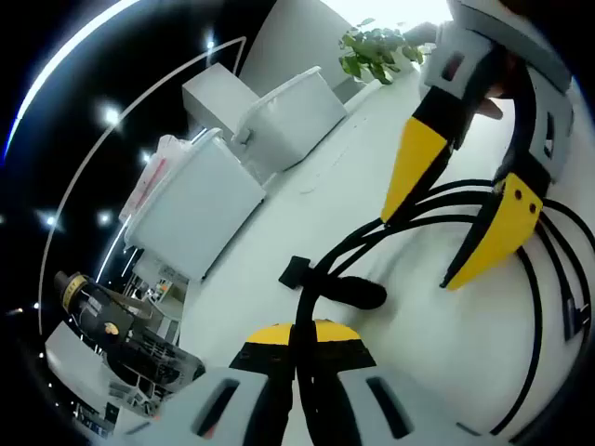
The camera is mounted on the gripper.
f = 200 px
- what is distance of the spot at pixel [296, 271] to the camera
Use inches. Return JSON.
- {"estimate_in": 7.9}
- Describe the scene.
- Two grippers with yellow and black fingers are over a white table, handling black cables. White bins stand along the table, and a green leafy plant is near the top. The background on the left is dark with bright ceiling lights.
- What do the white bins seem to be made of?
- Most likely plastic.
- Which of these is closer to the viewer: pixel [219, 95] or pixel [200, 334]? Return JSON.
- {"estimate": "pixel [200, 334]"}
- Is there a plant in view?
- Yes, there is a green leafy plant near the top of the photo.
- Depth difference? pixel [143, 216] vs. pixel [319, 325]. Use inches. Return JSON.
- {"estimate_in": 11.9}
